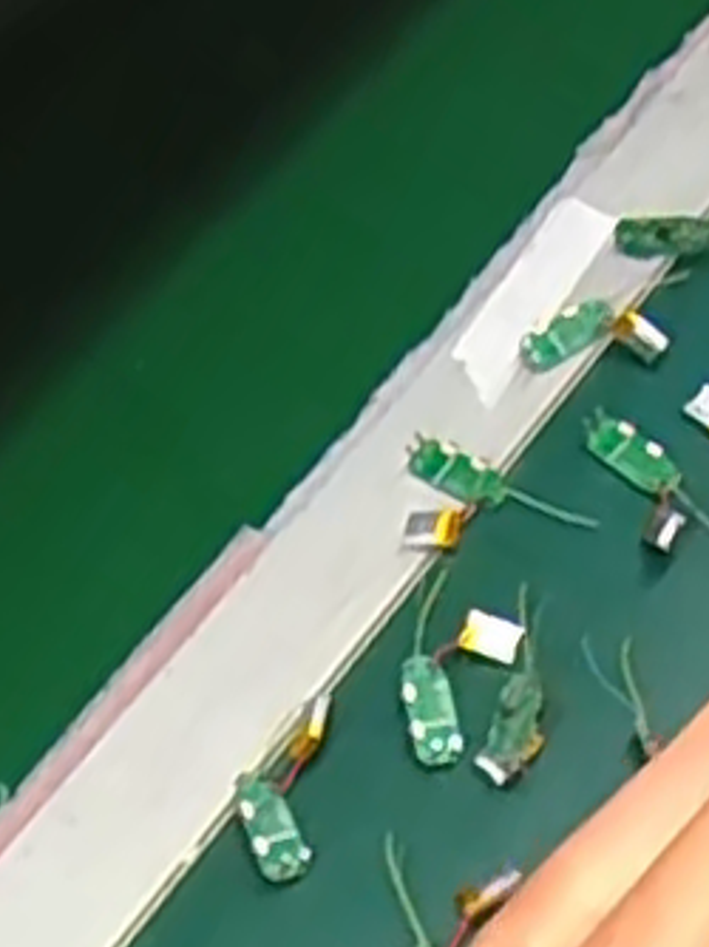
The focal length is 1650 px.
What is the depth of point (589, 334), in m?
0.458
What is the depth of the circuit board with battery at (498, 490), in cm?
43.4
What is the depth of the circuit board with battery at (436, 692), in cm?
40.7
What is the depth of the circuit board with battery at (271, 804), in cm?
39.2
